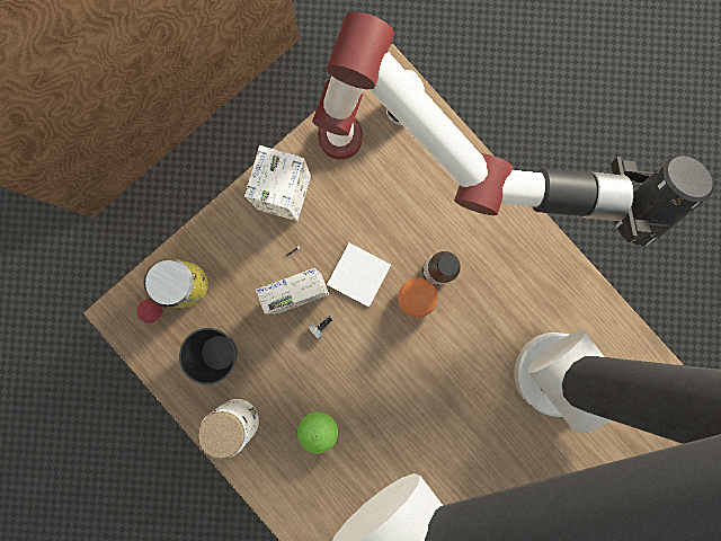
> how far away is the bottle @ [442, 268] from the jar @ [228, 428]
38.3 cm
> what depth is the can @ [669, 194] at
83.3 cm
> Find the depth of the jar @ [228, 428].
99.9 cm
> Depth check: which is nearer the camera, the bottle @ [442, 268] or pixel [88, 248]?
the bottle @ [442, 268]
